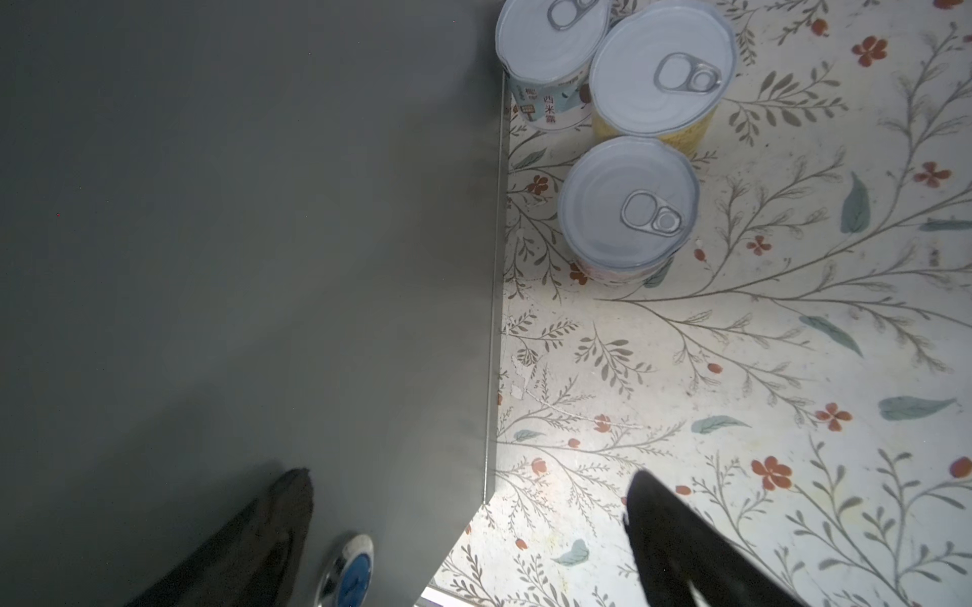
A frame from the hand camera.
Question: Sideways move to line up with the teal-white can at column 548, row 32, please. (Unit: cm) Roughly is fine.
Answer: Right by 6 cm

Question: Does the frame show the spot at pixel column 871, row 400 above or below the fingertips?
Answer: Above

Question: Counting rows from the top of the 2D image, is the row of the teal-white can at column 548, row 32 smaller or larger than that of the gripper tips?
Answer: Smaller

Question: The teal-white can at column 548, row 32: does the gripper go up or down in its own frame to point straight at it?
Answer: Up

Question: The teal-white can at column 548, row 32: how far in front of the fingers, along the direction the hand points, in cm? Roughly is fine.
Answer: 21 cm

